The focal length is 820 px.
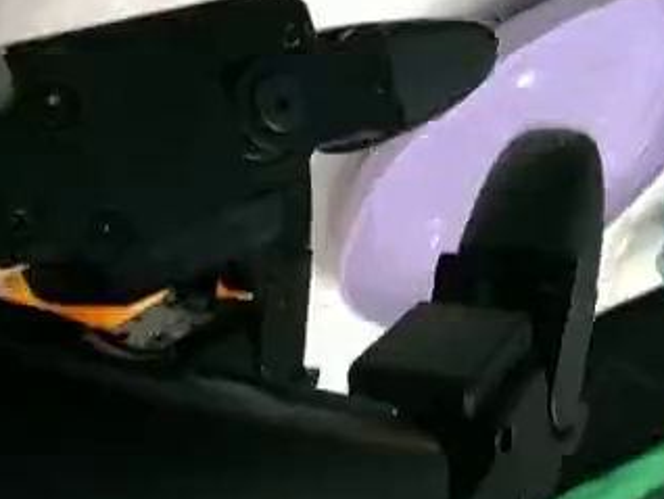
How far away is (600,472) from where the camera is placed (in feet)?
2.86

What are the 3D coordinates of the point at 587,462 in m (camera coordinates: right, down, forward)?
(0.283, 0.238, 0.876)

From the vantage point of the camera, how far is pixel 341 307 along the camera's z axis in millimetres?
388

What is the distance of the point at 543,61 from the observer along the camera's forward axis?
0.30 m

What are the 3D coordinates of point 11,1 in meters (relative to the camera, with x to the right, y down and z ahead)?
(-0.069, -0.054, 0.191)

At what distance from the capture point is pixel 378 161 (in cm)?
27.7

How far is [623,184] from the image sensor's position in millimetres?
399

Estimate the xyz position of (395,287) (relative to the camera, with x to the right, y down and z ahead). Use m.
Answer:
(0.029, 0.017, 0.366)

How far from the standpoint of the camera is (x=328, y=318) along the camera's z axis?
391 millimetres

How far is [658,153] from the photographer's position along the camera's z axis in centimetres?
38.3

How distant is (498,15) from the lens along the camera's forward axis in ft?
0.91

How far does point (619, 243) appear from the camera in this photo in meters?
0.52
